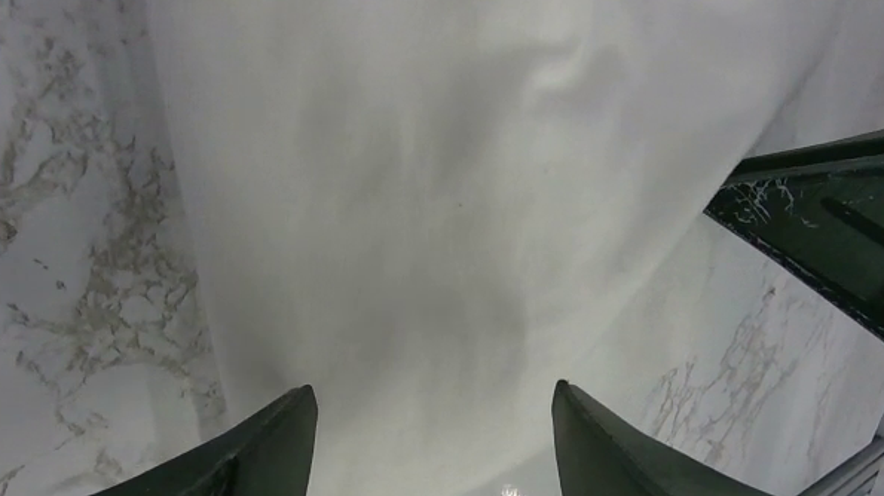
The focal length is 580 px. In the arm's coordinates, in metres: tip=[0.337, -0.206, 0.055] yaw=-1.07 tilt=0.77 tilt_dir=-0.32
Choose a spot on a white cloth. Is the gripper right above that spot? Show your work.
White cloth: at (444, 165)
Where the gripper would land: (365, 351)
Gap right in the image ≈ 0.027 m
Gap up in the image ≈ 0.054 m
Image right, in the arm's axes = (cos(yaw), sin(yaw)) = (cos(-1.07), sin(-1.07)) = (0.480, -0.877)
Image up, in the arm's axes = (-sin(yaw), cos(yaw)) = (0.877, 0.480)
Move = gap right × image right + gap up × image up = 0.027 × (0.480, -0.877) + 0.054 × (0.877, 0.480) = (0.060, 0.002) m
Goal = tip + move = (0.337, -0.206) + (0.060, 0.002) = (0.397, -0.204) m
Length of the move = √(0.060² + 0.002²) = 0.060 m
Lined up (within 0.02 m)? 0.060 ≥ 0.02, so no
